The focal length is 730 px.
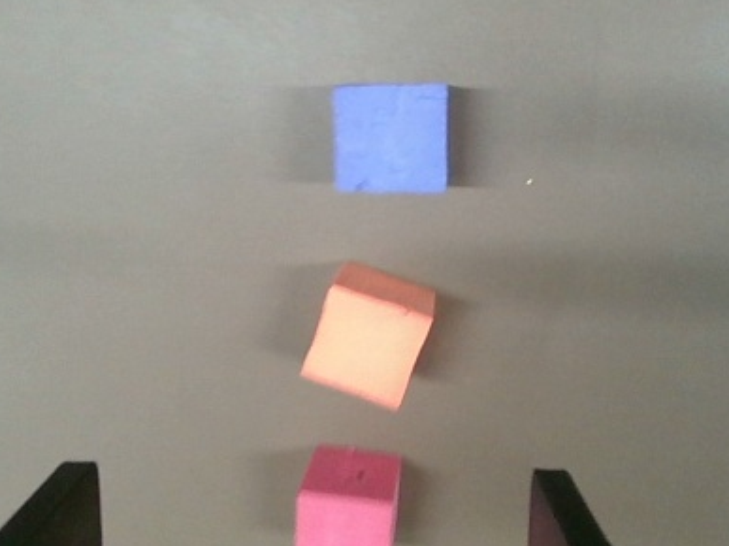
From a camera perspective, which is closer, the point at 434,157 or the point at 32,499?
the point at 32,499

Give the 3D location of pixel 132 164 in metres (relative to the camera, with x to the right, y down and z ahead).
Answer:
(-0.153, -0.072, 0.476)

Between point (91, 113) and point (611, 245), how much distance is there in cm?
34.3

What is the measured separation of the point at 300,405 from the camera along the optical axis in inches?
20.02

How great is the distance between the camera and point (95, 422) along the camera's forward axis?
20.94 inches

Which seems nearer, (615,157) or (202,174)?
(615,157)

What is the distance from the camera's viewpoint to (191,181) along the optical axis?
0.475m

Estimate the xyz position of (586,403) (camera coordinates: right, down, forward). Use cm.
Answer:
(14.5, 8.5, 48.2)

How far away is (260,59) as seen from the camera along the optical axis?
44.8cm

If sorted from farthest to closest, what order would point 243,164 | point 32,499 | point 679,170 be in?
1. point 243,164
2. point 679,170
3. point 32,499

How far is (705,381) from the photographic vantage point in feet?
1.536

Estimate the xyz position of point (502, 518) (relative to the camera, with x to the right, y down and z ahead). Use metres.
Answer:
(0.095, 0.169, 0.512)

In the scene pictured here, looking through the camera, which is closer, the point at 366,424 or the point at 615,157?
the point at 615,157

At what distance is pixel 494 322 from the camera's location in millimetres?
476

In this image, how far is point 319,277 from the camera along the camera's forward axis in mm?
482

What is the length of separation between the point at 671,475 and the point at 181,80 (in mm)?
410

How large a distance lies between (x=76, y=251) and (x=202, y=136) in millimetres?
122

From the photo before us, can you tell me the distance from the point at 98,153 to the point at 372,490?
28.2cm

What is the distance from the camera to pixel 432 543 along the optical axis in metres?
0.524

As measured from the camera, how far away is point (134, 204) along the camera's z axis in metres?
0.484

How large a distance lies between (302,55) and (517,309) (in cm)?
21.0

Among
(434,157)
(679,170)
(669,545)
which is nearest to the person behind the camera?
(434,157)

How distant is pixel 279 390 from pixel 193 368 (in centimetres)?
6.3
